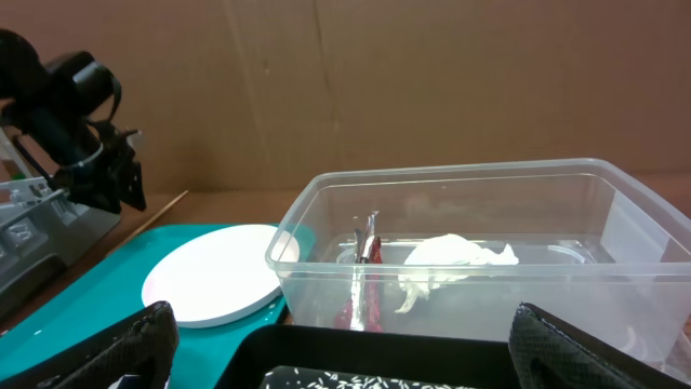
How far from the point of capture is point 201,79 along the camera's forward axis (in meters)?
0.622

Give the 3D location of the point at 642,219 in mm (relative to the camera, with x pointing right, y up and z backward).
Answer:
(244, -21, -288)

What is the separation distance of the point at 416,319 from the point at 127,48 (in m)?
0.675

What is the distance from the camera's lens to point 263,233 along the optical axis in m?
0.479

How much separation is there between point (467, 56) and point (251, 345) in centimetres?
48.0

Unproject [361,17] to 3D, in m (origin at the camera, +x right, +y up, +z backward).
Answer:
(0.024, 0.267, -0.526)

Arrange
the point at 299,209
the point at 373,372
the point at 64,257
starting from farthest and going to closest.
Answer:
the point at 64,257 > the point at 299,209 > the point at 373,372

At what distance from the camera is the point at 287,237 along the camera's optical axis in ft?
1.062

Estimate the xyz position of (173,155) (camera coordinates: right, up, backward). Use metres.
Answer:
(-0.351, 0.081, -0.709)

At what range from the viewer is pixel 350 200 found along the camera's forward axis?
1.410 ft

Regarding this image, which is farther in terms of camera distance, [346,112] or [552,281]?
[346,112]

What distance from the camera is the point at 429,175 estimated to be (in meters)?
0.407

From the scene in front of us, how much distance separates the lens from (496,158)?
58.1cm

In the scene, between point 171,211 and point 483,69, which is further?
point 171,211

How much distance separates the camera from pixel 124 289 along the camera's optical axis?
44.5cm

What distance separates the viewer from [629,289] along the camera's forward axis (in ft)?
0.762

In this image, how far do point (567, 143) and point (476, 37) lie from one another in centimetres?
21.9

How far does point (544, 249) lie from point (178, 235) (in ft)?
1.674

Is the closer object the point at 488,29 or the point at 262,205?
the point at 488,29

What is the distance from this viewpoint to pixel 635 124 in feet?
1.694

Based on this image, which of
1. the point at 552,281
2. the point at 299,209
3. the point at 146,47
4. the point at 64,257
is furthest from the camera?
the point at 146,47

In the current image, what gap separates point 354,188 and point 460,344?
0.705 ft

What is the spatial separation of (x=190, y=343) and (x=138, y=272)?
0.607 ft
